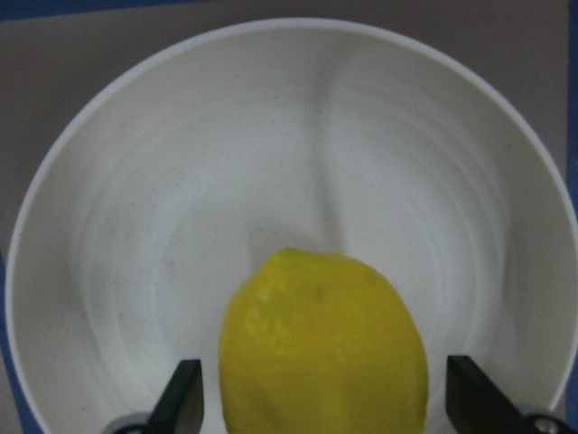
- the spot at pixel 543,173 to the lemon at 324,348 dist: 93 millimeters
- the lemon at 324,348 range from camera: 116 millimeters
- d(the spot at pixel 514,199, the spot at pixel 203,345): 130 millimeters
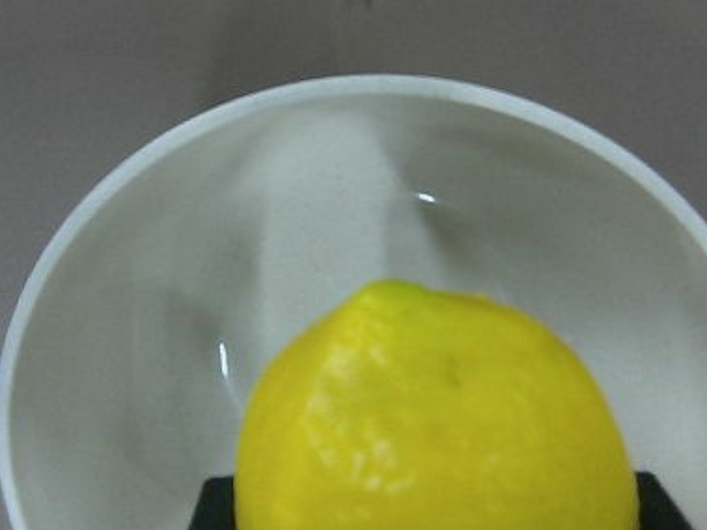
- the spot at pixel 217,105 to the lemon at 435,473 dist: 128 millimeters
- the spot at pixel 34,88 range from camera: 224 millimeters
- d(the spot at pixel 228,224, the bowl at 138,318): 31 millimeters
